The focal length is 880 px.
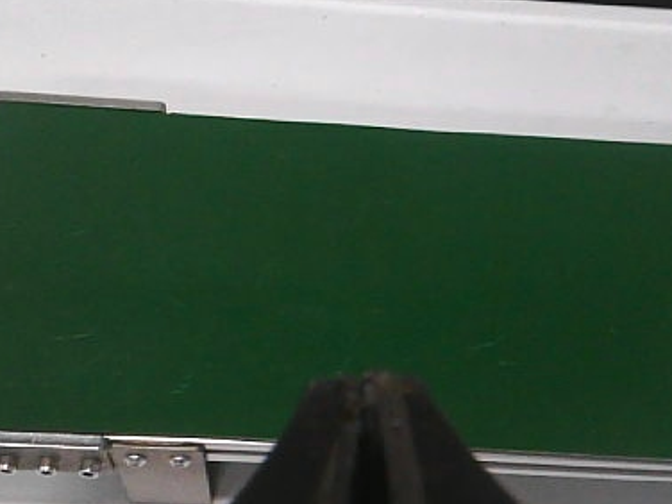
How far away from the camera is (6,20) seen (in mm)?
502

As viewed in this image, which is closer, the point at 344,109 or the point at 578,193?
the point at 578,193

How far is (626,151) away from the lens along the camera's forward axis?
396mm

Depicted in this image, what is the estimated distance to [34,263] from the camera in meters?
0.35

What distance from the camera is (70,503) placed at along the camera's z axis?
36.9cm

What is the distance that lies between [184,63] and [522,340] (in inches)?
10.25

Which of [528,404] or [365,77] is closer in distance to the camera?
[528,404]

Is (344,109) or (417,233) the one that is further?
(344,109)

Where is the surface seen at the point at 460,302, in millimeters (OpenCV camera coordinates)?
(50, 20, 351)

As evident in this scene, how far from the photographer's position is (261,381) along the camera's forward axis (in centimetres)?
32.8

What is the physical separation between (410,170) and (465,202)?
0.093 feet

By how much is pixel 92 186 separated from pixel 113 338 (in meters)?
0.07

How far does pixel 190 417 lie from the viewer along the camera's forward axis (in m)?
0.32

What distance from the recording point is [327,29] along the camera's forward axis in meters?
0.52

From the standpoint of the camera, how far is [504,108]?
495 mm

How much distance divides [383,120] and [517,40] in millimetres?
105

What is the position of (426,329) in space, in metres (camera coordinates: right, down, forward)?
(0.035, 0.030, 0.344)

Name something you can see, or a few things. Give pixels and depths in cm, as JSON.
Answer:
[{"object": "belt", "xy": [463, 295], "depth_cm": 35.3}]
